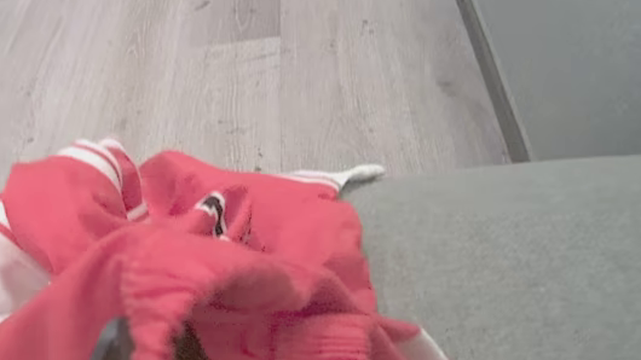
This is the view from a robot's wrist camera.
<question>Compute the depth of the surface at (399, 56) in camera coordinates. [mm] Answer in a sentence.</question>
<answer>The z-distance from the camera to the surface at (399, 56) is 1057 mm.</answer>
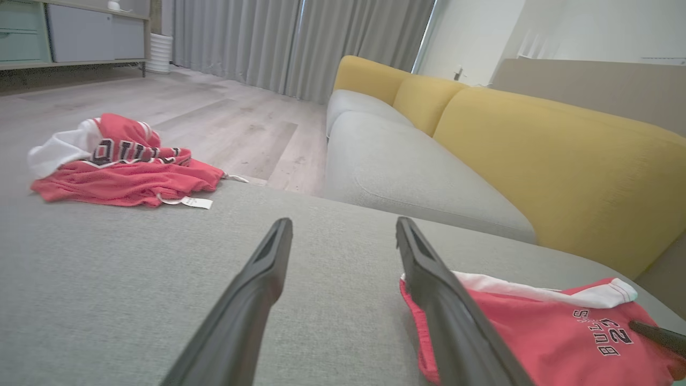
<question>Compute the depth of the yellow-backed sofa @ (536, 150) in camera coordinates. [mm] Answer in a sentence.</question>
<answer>The z-distance from the camera to the yellow-backed sofa @ (536, 150) is 840 mm.</answer>
